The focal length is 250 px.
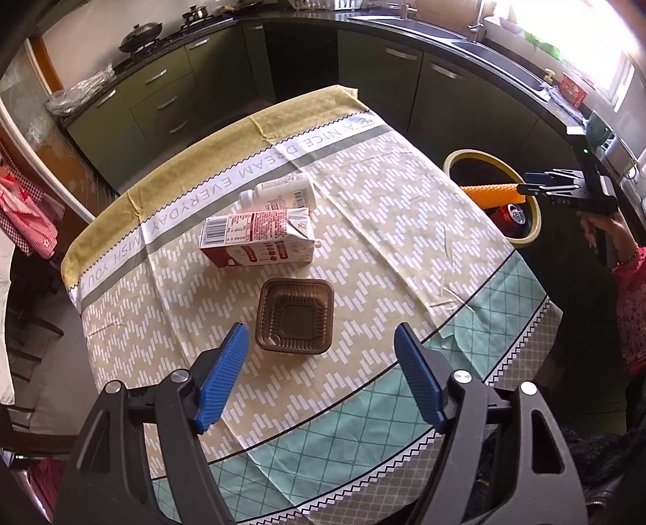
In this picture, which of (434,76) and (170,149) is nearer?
(434,76)

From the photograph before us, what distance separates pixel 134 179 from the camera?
1.320 m

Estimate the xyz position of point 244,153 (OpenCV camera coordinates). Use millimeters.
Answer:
(-120, -174, 349)

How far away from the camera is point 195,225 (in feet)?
0.978

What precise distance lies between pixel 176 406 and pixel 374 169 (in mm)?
341

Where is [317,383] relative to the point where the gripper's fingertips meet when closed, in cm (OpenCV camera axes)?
(-0.3, 7.8, 8.7)

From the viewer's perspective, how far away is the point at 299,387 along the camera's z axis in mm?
217

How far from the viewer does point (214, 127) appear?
148.5cm

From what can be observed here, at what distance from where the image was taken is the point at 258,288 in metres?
0.259

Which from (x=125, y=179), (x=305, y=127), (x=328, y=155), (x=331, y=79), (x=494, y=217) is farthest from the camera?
(x=125, y=179)

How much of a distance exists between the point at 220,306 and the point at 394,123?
0.945 m

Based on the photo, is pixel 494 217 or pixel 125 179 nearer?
pixel 494 217

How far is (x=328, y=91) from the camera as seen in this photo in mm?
385

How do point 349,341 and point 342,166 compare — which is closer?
point 349,341

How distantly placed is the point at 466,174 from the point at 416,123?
46.4cm

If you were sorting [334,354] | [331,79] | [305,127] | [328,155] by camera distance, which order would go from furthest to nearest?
[331,79]
[305,127]
[328,155]
[334,354]

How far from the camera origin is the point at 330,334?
212 mm

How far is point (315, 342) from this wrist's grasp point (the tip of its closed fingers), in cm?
10.9

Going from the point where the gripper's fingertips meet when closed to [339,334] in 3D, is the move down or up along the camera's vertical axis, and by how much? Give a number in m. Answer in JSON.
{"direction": "down", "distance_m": 0.033}

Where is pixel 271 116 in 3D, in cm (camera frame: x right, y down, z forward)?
(-8.3, -24.8, 36.0)

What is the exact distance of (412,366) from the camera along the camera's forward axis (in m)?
0.093

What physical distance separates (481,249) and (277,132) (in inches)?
13.82

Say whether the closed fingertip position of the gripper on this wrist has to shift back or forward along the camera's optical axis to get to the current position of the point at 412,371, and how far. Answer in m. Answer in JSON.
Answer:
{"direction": "back", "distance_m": 0.038}

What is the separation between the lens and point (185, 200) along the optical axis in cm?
31.9

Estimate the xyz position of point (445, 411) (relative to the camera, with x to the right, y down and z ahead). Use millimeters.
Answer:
(40, 47, 62)

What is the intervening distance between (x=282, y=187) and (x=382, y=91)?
821 millimetres

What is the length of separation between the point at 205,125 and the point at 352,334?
182.0 cm
